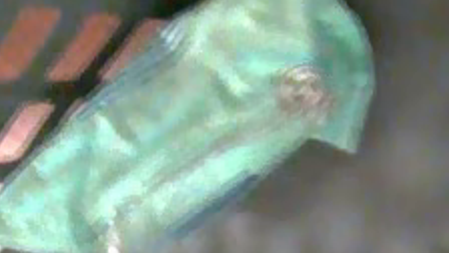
How long does the green packet measure from end to end? It's about 11.8 cm long.
the green packet broader than 9 cm
(yes/no) no
